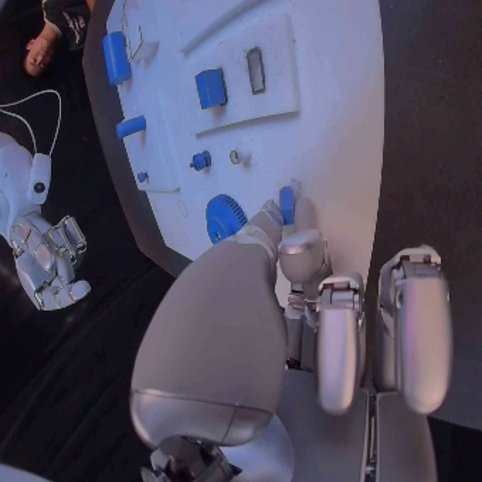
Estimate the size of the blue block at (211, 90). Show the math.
Real span ~ 2.3 cm
Edge pixels: (208, 71), (214, 105)
Span in pixels = sqrt((214 - 208)**2 + (105 - 71)**2) = 35 px
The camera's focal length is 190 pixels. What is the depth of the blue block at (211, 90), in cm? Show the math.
Distance = focal length * real span / span in pixels = 190 * 2.3 / 35 = 12.5 cm
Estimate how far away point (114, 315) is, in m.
0.73
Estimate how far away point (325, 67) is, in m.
0.10
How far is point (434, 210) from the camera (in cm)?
10.2
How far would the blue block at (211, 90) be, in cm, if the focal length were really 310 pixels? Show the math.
Distance = focal length * real span / span in pixels = 310 * 2.3 / 35 = 20.4 cm
